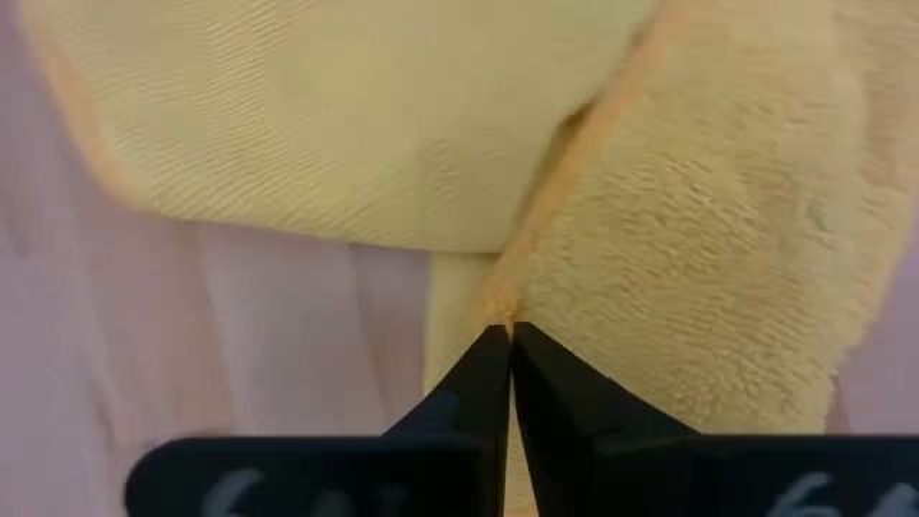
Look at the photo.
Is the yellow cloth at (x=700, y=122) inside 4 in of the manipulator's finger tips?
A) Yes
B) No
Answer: A
